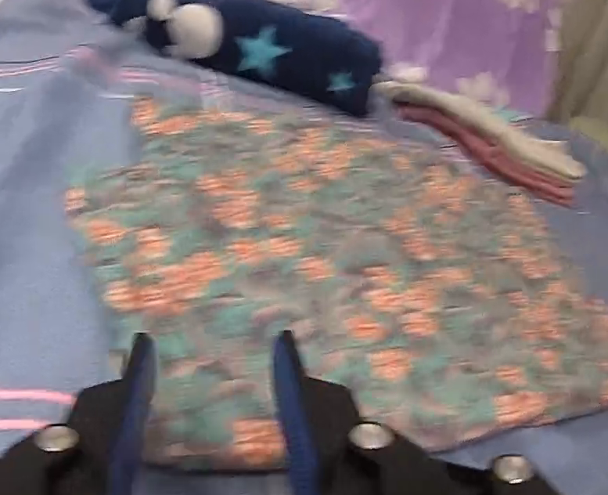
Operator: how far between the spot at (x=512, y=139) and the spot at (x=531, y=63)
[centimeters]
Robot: 96.8cm
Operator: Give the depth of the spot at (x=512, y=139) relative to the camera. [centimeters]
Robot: 57.0cm
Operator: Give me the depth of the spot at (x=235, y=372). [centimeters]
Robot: 19.7cm
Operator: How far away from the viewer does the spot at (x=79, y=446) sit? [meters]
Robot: 0.072m
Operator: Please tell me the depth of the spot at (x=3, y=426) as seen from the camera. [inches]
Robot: 5.7in
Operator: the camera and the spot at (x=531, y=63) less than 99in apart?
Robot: Yes
